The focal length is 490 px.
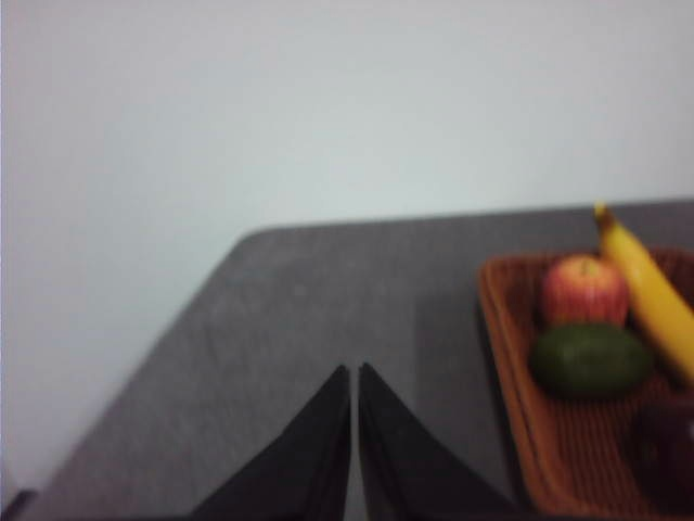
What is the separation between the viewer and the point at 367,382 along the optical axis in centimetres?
11.1

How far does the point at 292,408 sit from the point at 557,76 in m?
0.587

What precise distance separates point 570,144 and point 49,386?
1.032 meters

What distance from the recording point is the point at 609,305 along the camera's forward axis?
0.405 m

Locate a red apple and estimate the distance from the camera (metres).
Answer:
[586, 290], 0.415 metres

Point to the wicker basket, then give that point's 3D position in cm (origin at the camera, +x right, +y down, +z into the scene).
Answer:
[510,358], at (11.8, 7.4, 37.4)

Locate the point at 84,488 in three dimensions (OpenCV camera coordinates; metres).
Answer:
(-0.215, 0.181, 0.392)

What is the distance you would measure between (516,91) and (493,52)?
6.5 cm

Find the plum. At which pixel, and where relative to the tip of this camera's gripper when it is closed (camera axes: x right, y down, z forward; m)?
[667, 436], offset (0.183, 0.074, 0.168)

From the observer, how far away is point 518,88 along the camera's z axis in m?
0.719

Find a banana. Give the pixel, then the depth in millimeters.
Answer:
[651,309], 395 millimeters

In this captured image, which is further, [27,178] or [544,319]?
[27,178]

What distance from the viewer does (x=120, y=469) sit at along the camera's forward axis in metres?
0.407

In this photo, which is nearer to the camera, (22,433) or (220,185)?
(220,185)

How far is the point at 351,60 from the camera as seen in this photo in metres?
0.726

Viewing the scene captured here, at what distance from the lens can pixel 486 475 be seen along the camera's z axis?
35.7cm

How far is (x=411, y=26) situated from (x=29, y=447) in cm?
108.1

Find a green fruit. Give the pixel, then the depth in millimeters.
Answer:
(591, 358), 364 millimeters

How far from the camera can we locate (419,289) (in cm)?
62.0

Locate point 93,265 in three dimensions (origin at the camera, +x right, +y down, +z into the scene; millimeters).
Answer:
(-454, 8, 861)

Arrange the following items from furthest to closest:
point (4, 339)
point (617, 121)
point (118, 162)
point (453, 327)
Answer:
1. point (4, 339)
2. point (118, 162)
3. point (617, 121)
4. point (453, 327)

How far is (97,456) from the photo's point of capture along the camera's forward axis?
0.423m
